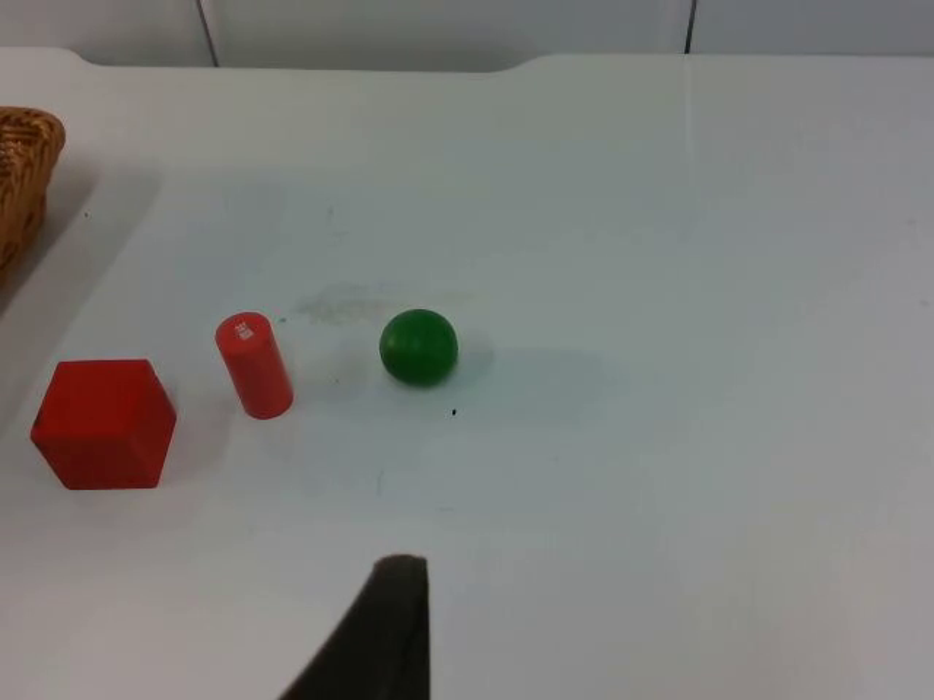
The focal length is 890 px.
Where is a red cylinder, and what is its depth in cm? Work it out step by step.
Location: (244, 336)
Edge pixels: (231, 375), (280, 355)
Apparent size = √((280 − 231)² + (375 − 355)²) = 53 px
Actual size ≈ 2.7 cm
Depth = focal length × actual size ÷ apparent size = 890 × 2.7 ÷ 53 = 45.3 cm
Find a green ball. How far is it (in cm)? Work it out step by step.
Location: (419, 339)
Edge pixels: (380, 347), (457, 347)
Apparent size = 457 − 380 = 77 px
Actual size ≈ 4.4 cm
Depth = focal length × actual size ÷ apparent size = 890 × 4.4 ÷ 77 = 50.9 cm
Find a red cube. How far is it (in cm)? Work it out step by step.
Location: (105, 422)
Edge pixels: (34, 424), (174, 424)
Apparent size = 174 − 34 = 140 px
Actual size ≈ 7.2 cm
Depth = focal length × actual size ÷ apparent size = 890 × 7.2 ÷ 140 = 45.8 cm
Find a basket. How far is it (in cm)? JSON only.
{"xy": [31, 131], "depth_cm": 58.8}
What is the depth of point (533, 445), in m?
0.486
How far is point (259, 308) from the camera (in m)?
0.565
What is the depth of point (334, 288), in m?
0.574
